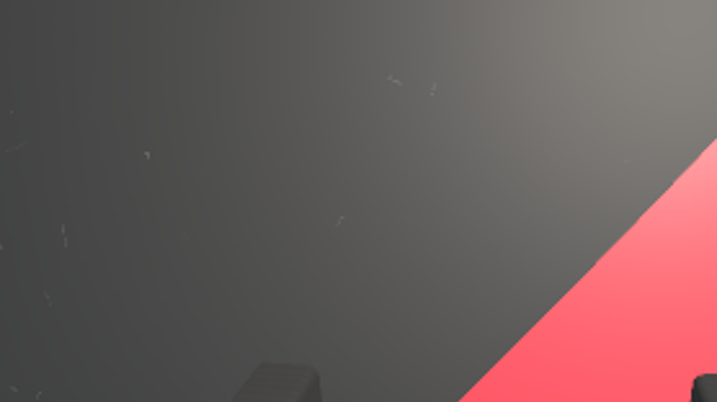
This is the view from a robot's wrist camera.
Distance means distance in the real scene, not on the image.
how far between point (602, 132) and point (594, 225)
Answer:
About 2.6 centimetres
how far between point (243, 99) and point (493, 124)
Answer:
About 7.4 centimetres
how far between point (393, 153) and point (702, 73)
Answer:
About 9.2 centimetres
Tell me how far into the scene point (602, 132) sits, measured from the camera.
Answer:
About 19.4 centimetres
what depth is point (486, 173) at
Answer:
About 20.0 centimetres
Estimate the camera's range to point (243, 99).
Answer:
About 21.6 centimetres
